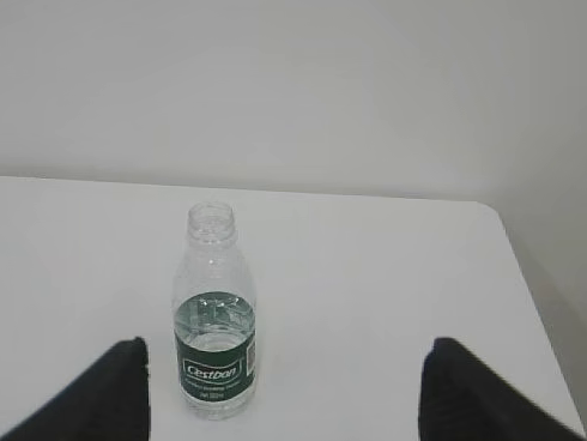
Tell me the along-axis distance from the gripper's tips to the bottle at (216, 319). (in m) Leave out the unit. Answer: 0.230
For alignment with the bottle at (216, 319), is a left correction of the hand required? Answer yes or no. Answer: Yes.
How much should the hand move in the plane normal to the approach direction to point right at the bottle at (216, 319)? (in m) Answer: 0.040 to the left, 0.135 down
